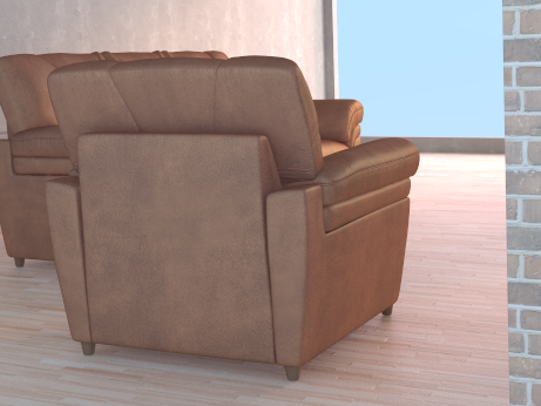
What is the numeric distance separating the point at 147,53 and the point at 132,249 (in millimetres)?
2642

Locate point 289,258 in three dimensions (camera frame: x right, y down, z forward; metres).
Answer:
(0.05, 0.15, 2.87)

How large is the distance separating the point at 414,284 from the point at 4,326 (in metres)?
1.58

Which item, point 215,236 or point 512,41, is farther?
point 215,236

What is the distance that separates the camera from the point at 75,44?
6424 mm

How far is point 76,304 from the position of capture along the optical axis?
10.6ft

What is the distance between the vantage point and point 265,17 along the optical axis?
8703 millimetres

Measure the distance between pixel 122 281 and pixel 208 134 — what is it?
0.54 meters

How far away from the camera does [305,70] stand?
31.0ft

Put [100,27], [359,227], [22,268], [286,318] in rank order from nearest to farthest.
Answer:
[286,318] < [359,227] < [22,268] < [100,27]

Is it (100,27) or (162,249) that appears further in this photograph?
(100,27)

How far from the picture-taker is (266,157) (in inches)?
114

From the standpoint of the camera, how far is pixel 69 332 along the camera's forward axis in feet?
11.8

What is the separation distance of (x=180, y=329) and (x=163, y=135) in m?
0.57

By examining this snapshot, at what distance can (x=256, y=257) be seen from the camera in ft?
9.58

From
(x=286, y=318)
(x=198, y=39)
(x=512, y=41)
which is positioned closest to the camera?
(x=512, y=41)

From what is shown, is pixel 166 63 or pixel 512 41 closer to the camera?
pixel 512 41

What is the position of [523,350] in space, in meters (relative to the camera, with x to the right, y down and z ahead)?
(0.55, 0.32, 2.29)

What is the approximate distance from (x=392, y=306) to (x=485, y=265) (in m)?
0.94

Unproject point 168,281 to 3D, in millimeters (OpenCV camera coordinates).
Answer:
(-298, 225, 3065)

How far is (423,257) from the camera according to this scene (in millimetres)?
4687

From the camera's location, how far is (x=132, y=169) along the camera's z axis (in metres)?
3.04

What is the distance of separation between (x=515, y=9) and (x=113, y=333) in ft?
5.36
